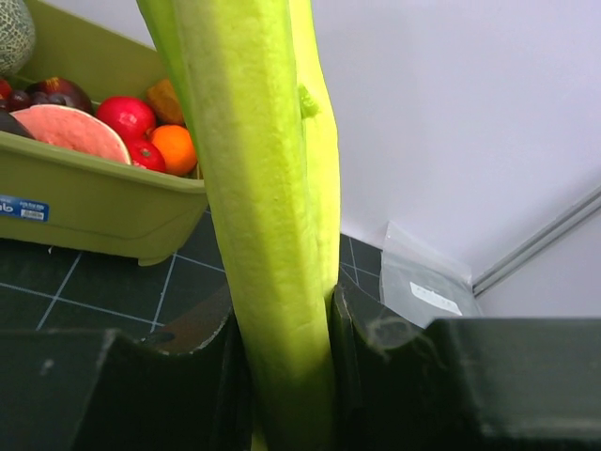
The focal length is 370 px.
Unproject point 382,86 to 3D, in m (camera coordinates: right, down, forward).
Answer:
(0.128, -0.221, 0.578)

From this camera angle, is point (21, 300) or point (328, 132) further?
point (21, 300)

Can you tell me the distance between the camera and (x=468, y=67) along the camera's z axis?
0.562 m

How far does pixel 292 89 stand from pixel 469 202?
75.5cm

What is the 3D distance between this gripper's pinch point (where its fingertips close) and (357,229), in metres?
0.630

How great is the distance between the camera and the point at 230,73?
0.062 m

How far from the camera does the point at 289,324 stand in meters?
0.081

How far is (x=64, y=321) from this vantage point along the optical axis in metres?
0.373

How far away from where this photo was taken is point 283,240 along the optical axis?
73 millimetres

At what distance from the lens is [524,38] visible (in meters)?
0.537

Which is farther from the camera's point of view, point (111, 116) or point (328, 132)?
point (111, 116)

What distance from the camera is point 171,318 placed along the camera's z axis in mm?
437

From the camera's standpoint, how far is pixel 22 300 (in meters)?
0.367

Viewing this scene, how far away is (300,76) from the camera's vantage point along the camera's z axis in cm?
8.5

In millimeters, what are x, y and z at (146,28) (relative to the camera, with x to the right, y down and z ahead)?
(-216, -277, 508)

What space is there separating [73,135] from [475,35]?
0.546m

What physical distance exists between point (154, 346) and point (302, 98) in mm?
69

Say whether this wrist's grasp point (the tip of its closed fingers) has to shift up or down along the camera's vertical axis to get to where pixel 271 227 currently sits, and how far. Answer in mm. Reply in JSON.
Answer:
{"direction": "up", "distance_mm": 18}

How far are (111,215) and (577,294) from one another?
0.813 meters

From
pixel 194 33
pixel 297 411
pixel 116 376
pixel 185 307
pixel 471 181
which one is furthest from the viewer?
pixel 471 181

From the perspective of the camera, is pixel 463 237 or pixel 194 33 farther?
pixel 463 237

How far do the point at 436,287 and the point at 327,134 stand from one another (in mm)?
738

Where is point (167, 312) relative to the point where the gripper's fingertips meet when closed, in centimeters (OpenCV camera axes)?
(-15.6, 8.3, 28.9)

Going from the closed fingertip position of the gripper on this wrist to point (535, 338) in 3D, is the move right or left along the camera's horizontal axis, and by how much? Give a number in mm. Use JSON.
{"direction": "right", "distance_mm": 25}

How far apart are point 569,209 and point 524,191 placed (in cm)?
12.0

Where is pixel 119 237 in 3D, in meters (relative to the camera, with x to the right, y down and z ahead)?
(-0.198, 0.011, 0.400)

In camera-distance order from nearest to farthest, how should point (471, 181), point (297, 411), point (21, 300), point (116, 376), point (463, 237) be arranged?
point (116, 376) < point (297, 411) < point (21, 300) < point (471, 181) < point (463, 237)
